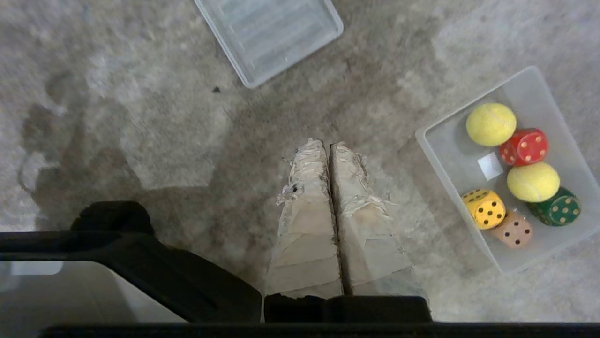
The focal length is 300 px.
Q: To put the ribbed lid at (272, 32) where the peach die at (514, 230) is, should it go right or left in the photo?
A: Right.
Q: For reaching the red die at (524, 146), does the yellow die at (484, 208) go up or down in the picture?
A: Up.
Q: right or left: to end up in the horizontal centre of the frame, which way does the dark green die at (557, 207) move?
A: Left.
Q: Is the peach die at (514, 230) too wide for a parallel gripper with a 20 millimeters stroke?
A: Yep.
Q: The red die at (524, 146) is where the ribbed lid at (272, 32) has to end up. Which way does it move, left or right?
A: Right.
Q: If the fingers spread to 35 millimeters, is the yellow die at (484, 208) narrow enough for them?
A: Nope.
